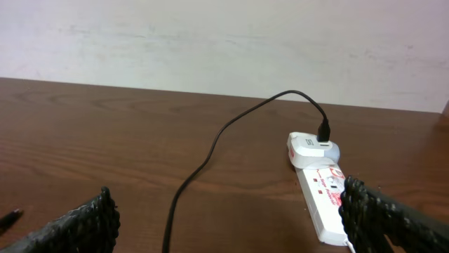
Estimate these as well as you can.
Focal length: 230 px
**how far is the hand from the white adapter @ (313, 155) at the finger tips
No need to be exact. Reply in plain English.**
The distance from the fingertips to the white adapter @ (313, 155) is 26 cm.

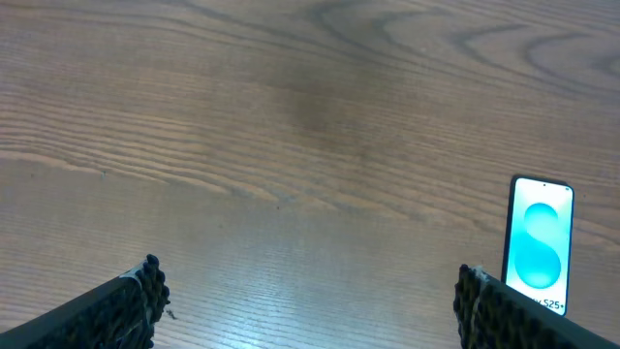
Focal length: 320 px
**how far is the hand from the phone @ (539, 226) at the finger tips
No need to be exact. Reply in plain English.**
The distance from the fingertips to the phone @ (539, 226) is 40 cm.

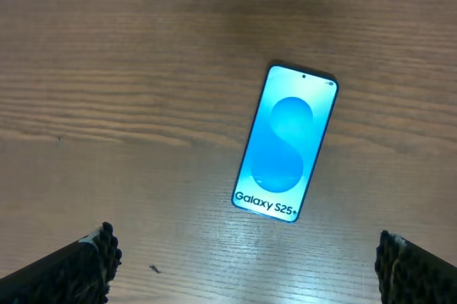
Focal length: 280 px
**how far is the hand from the phone @ (300, 89) at the finger tips
No need to be exact. Reply in plain English.**
The distance from the fingertips to the phone @ (300, 89) is 22 cm.

